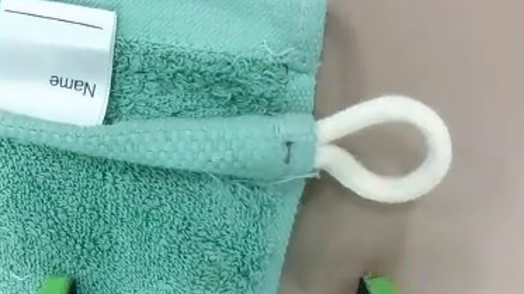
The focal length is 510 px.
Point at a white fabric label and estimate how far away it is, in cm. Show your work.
Pixel: (52, 47)
Endpoints: (44, 119), (60, 3)
Size in pixels = sqrt((60 - 44)**2 + (119 - 3)**2) = 117 px
Physical size ~ 2.9 cm
Distance from the camera = focal length * physical size / size in pixels = 510 * 2.9 / 117 = 12.6 cm
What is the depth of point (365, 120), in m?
0.114
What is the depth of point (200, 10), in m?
0.115
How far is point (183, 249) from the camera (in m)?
0.135
